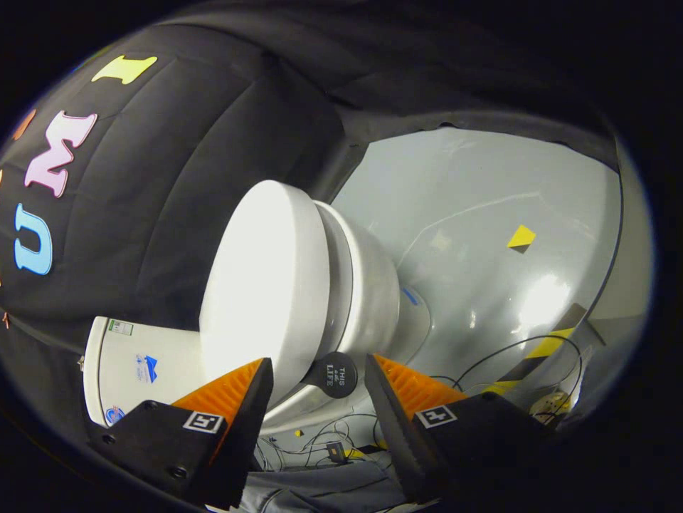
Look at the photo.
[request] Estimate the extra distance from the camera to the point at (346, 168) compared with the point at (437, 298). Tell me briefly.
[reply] Around 45 cm deeper.
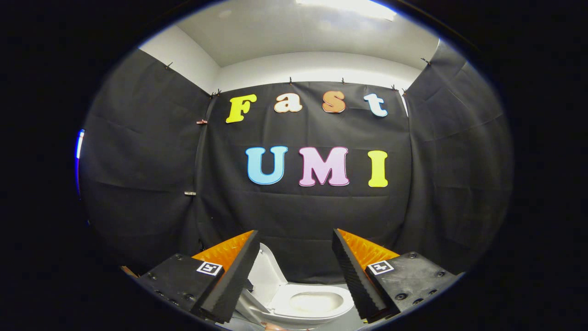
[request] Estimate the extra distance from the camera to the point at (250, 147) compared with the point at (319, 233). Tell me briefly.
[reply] Around 19 cm deeper.
